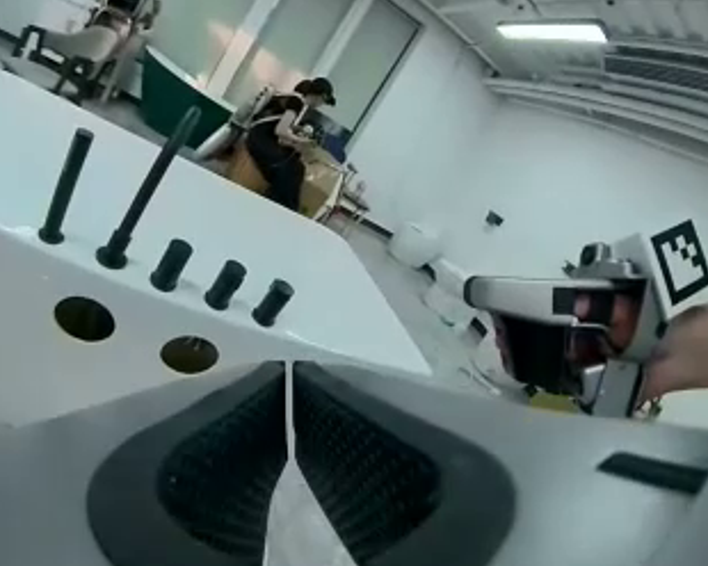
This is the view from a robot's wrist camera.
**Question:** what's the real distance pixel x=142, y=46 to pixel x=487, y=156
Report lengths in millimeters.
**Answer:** Roughly 4176 mm in a straight line.

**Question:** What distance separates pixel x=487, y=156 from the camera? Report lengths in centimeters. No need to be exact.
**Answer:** Roughly 414 cm from the viewpoint.

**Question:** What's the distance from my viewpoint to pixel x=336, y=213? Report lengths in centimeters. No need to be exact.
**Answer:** The depth is 381 cm.

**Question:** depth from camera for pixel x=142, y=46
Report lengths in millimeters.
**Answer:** Roughly 2379 mm from the viewpoint.

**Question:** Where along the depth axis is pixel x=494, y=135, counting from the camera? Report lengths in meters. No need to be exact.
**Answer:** About 4.15 m.

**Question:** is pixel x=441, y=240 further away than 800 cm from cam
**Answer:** No

